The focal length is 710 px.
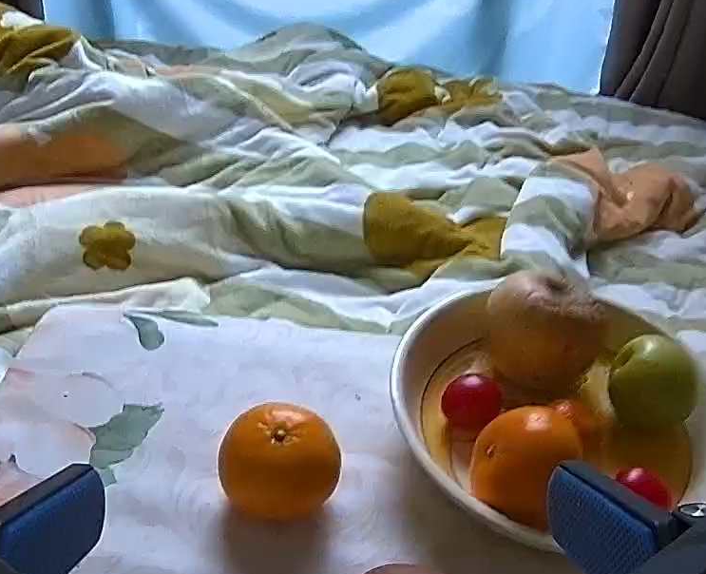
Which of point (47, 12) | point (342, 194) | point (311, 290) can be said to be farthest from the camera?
point (47, 12)

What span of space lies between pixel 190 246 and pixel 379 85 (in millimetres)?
548

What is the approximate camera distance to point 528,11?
1.489m

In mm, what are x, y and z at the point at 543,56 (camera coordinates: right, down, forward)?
(447, -537, 1550)

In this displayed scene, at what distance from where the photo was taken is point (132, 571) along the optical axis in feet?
0.986

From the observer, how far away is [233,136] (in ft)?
3.200

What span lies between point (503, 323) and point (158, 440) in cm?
20.0

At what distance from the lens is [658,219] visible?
950 millimetres

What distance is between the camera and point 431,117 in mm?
1149

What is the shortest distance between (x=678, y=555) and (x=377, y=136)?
1.074 meters

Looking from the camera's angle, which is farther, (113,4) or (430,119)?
(113,4)

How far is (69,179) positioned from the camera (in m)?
0.886

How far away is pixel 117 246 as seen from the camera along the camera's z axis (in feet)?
2.529

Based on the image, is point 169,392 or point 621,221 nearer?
point 169,392

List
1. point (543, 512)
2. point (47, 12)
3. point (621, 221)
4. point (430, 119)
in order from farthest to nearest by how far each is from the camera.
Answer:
1. point (47, 12)
2. point (430, 119)
3. point (621, 221)
4. point (543, 512)

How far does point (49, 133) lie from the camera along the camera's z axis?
874 millimetres

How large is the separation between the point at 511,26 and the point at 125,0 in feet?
2.917

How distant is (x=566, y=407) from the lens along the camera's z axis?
354mm

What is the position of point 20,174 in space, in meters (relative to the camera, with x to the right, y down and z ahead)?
(-0.442, -0.153, 0.863)

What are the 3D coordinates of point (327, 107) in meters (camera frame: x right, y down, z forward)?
(-0.040, -0.291, 1.127)

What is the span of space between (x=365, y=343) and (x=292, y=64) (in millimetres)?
909

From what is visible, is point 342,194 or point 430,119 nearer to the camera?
point 342,194

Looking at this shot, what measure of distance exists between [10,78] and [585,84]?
4.119 ft
